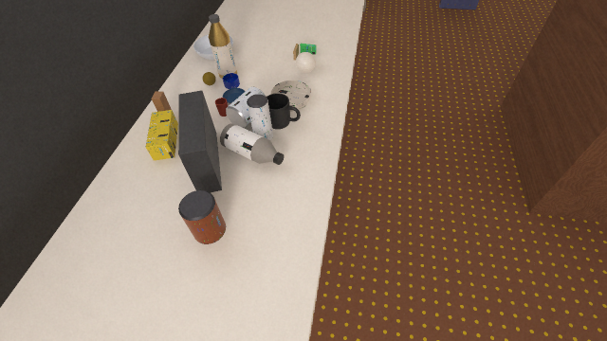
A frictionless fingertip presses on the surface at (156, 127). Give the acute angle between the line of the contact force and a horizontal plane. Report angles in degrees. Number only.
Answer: 90
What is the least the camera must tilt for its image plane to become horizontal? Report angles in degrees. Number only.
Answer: 39
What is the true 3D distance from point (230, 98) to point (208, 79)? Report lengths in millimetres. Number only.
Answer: 102
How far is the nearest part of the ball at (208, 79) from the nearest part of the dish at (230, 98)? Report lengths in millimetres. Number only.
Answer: 63
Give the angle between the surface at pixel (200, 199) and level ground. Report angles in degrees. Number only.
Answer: 0
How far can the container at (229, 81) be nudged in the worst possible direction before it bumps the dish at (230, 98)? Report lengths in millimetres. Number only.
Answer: 13
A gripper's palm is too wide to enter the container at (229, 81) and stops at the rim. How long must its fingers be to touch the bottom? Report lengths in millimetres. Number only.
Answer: 20
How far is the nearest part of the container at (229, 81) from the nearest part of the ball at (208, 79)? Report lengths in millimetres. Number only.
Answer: 25
